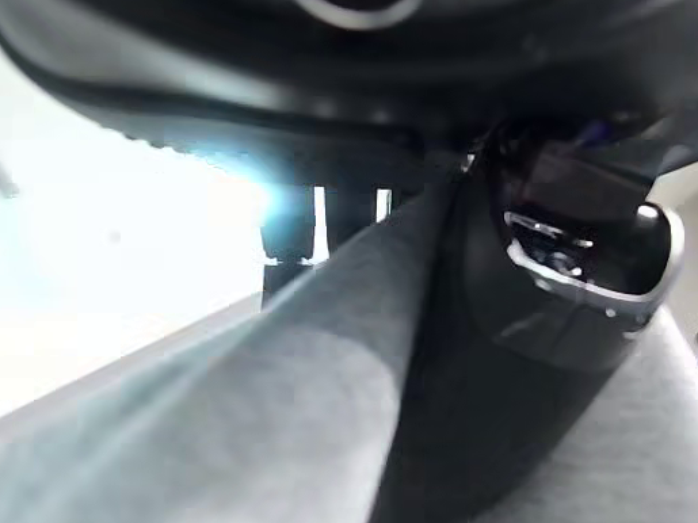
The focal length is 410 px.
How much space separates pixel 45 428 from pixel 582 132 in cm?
9.4

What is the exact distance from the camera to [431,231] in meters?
0.078

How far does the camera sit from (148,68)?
57 millimetres

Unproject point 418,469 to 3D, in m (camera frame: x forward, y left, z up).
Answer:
(0.069, -0.012, -0.035)

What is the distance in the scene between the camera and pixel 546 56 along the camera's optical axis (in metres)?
0.052

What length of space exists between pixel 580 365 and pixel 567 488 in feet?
0.069

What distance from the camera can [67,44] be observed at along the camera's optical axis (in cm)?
5.9

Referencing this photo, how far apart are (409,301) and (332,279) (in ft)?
0.048

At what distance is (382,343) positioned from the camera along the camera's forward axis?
0.222 feet

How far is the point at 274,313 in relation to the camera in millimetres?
74

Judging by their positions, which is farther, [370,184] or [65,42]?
[370,184]

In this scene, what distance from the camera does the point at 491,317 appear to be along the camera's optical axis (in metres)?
0.061

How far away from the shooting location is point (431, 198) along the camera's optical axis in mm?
79

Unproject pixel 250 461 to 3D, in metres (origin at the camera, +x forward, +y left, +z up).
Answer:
(0.057, 0.013, -0.027)

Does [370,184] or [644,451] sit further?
[370,184]

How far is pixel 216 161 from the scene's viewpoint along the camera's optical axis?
0.244ft

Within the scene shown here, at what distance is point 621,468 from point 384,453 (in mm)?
37

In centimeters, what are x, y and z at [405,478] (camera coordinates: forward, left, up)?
(6.9, -1.0, -3.7)

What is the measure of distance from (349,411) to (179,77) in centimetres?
5.1
